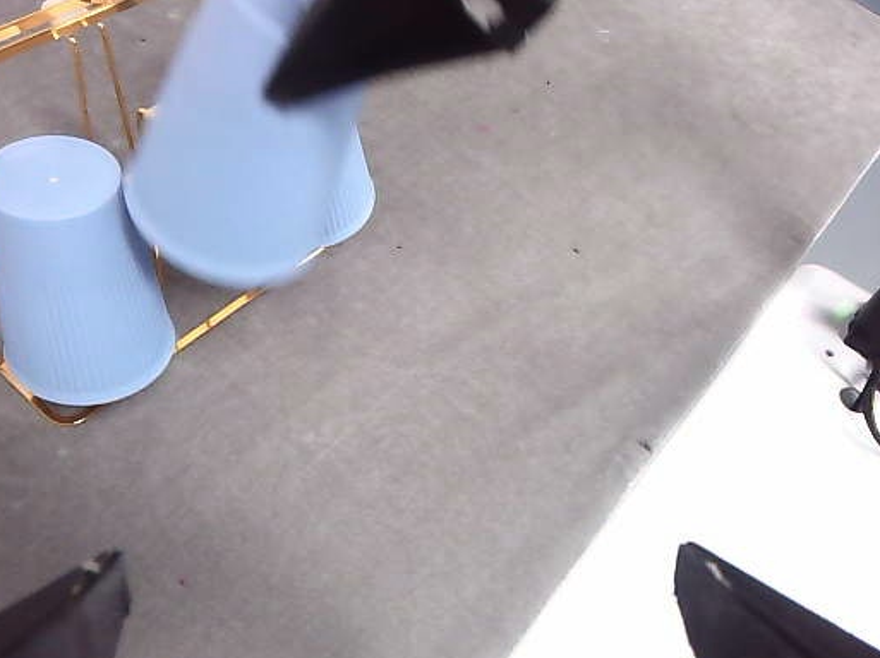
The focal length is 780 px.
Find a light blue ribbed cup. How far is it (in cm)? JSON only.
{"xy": [86, 326], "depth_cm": 35.4}
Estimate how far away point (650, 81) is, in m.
0.690
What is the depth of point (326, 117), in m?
0.268
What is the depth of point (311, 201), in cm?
29.9
